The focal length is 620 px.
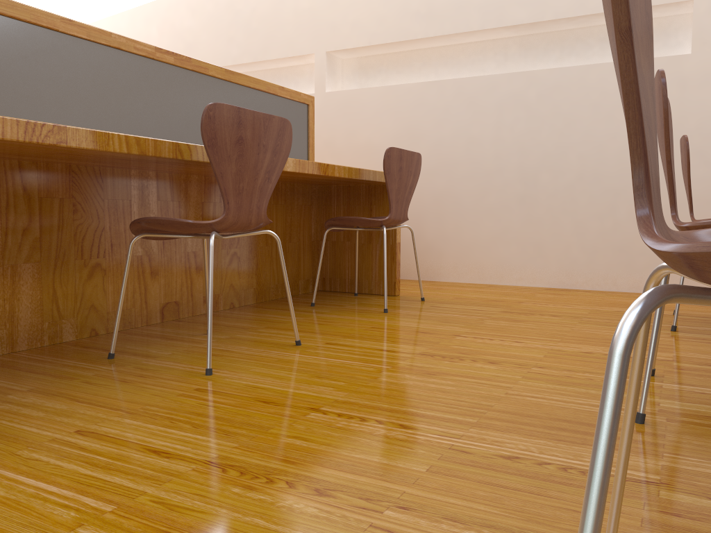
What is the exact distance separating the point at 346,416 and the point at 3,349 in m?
1.13

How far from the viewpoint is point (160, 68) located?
2.30 metres

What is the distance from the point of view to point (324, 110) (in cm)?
406

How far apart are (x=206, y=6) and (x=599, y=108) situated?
2.86 m

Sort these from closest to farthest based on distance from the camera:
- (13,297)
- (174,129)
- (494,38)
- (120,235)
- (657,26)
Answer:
1. (13,297)
2. (120,235)
3. (174,129)
4. (657,26)
5. (494,38)

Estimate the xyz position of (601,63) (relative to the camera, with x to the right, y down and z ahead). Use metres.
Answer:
(1.30, -1.07, 3.25)

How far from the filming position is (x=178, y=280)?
7.77ft

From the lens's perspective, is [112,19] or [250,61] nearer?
[250,61]

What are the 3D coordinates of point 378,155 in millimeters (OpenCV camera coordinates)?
(143, -702, 3904)

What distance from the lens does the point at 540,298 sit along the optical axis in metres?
3.03

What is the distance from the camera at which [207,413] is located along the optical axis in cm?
125

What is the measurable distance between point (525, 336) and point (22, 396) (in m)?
1.49

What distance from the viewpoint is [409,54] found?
157 inches

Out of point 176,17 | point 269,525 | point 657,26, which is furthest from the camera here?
point 176,17

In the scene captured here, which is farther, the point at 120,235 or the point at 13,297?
the point at 120,235

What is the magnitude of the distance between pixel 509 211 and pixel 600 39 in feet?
3.52

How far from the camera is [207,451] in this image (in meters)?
1.05

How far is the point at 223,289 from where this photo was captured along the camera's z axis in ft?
8.53

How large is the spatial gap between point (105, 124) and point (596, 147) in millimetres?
2455

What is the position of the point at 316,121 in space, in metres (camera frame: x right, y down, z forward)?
(-0.26, -0.97, 4.10)

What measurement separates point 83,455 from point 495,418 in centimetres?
76

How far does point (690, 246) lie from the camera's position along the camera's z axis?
1.09ft

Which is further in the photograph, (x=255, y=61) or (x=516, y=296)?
(x=255, y=61)
